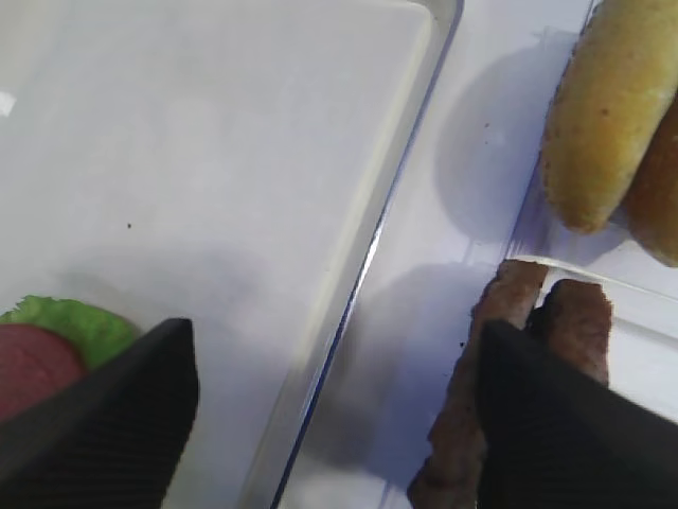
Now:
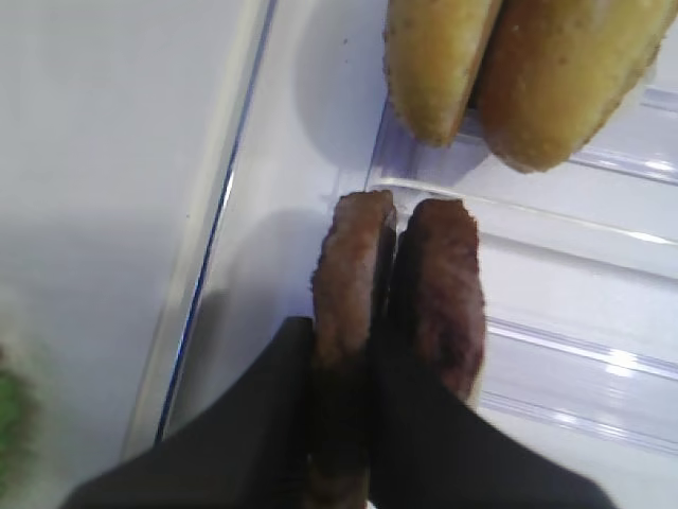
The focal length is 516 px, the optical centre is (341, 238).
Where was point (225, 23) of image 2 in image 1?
[379, 104]
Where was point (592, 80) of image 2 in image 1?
out of view
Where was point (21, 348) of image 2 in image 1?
hidden
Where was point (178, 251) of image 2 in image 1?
[317, 300]
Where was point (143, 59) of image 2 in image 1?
[306, 130]
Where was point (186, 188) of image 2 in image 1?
[331, 244]
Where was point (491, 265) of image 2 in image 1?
[621, 350]
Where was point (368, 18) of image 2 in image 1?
[511, 105]
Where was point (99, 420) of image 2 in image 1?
[232, 445]
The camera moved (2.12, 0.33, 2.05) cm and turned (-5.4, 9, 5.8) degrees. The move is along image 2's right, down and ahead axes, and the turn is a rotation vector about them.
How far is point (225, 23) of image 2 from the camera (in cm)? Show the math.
In image 1: (379, 104)
Lens distortion: small
Without the rotation = (379, 104) rotated by (5.4, -9, -5.8) degrees = (281, 51)
Parallax in x = 281 − 225 = 56 px
Pixels from centre = 281 − 341 = -60 px
Depth = (focal length × move right − pixels from centre × move ahead) ÷ parallax = (516 × 2.12 − (-60) × 2.05) ÷ 56 = (1093.92 − (-123)) ÷ 56 = 1216.92 ÷ 56 = 21.7 cm
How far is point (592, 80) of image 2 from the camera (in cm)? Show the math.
In image 1: out of view, so can't triangulate
Depth by eye ≈ 12.0 cm
